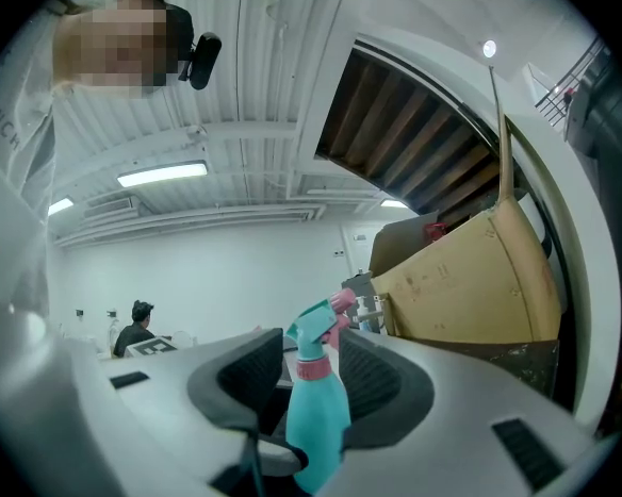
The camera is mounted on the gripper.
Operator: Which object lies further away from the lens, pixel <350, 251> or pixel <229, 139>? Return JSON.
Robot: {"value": "pixel <350, 251>"}
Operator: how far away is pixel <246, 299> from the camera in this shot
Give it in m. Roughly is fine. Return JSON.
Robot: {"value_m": 2.3}
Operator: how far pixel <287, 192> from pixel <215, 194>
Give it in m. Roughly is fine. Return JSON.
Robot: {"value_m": 1.2}
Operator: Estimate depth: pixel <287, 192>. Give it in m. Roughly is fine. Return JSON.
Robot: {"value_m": 2.3}
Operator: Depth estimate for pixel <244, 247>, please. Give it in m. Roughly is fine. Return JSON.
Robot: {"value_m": 2.6}
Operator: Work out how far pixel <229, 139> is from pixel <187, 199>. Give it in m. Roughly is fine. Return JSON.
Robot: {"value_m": 1.4}
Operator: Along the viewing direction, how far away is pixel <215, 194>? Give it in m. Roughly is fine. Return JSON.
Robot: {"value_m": 2.4}
